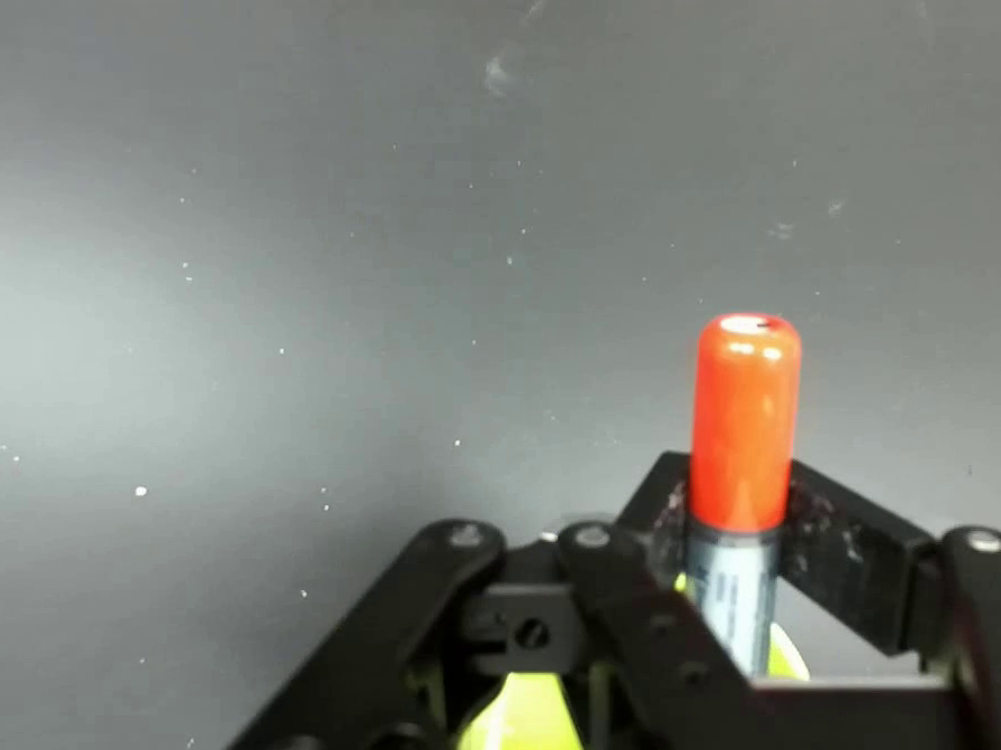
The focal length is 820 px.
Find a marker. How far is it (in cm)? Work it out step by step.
Pixel: (746, 437)
Opposite edges: (688, 490), (787, 498)
Size in the image = √((787 - 688)² + (498 - 490)²) = 99 px
Real size ≈ 1.7 cm
Depth = focal length · real size / size in the image = 820 · 1.7 / 99 = 14.1 cm
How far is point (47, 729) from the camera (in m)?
0.244
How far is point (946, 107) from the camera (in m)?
0.366
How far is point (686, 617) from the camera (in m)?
0.099
